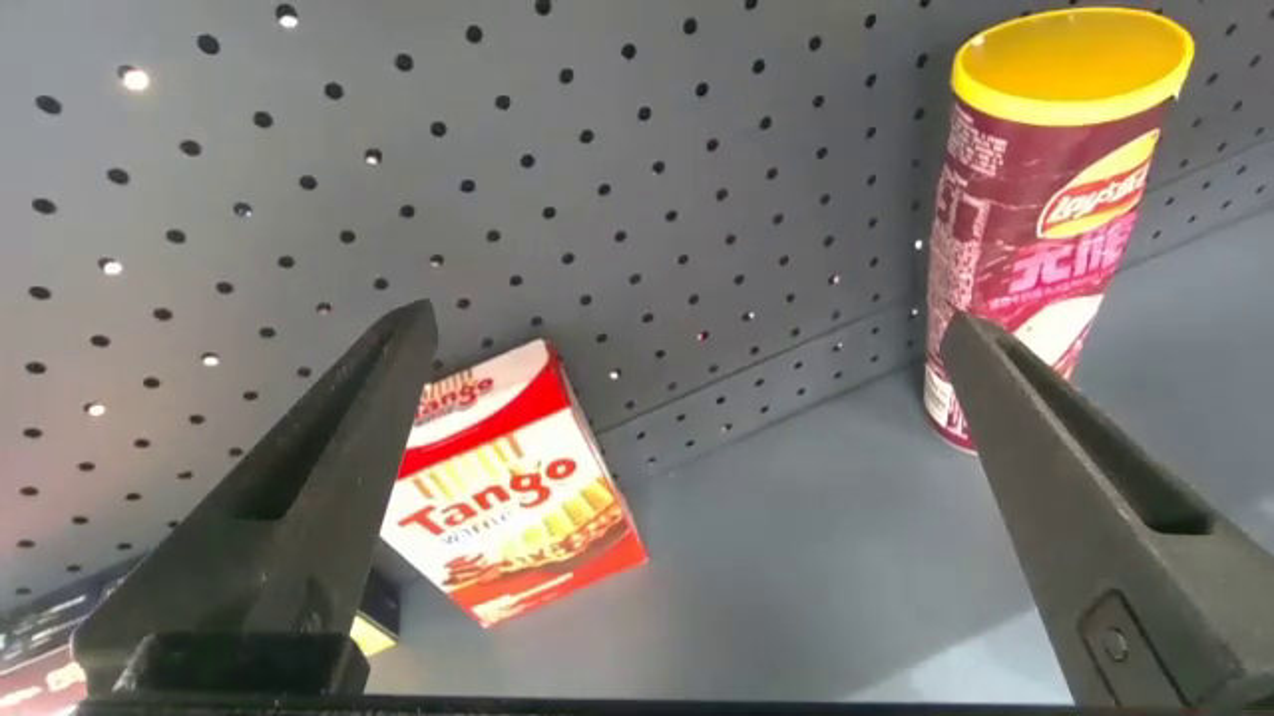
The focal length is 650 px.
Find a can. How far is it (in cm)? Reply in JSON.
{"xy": [1067, 78], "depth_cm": 22.2}
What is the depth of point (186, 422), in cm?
27.9
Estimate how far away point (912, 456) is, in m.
0.373
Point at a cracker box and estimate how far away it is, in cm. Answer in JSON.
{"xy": [510, 526], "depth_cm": 30.5}
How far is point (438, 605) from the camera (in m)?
0.376
